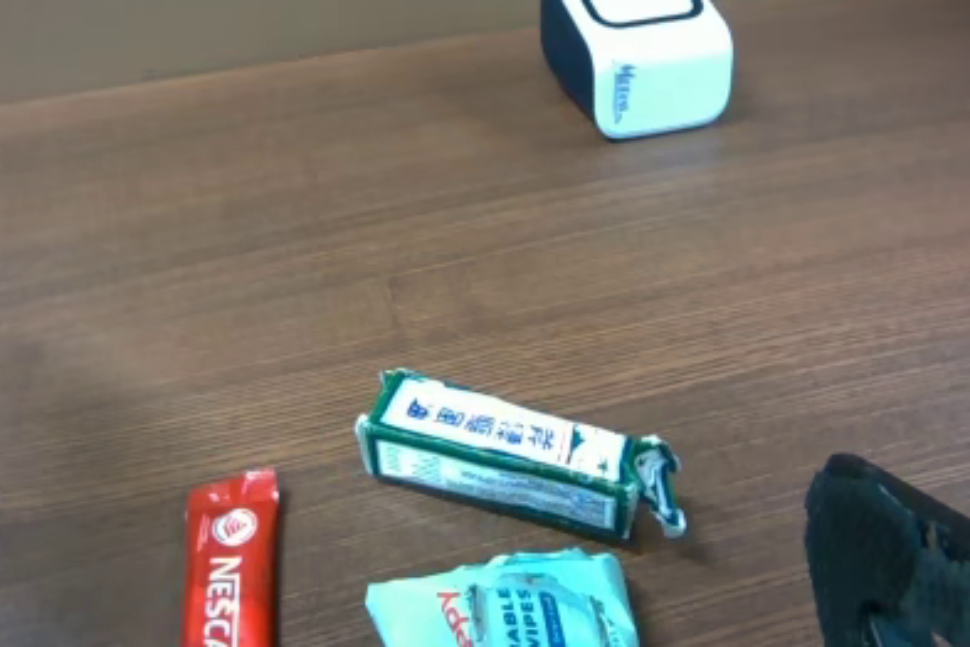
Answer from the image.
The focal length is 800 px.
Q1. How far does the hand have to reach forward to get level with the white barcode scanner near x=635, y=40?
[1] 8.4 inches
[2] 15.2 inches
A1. 2

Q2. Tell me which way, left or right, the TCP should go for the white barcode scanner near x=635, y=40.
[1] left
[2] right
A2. 2

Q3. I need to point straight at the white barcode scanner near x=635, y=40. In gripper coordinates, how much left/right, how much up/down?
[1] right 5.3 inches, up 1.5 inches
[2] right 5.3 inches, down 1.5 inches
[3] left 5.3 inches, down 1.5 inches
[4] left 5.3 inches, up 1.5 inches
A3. 2

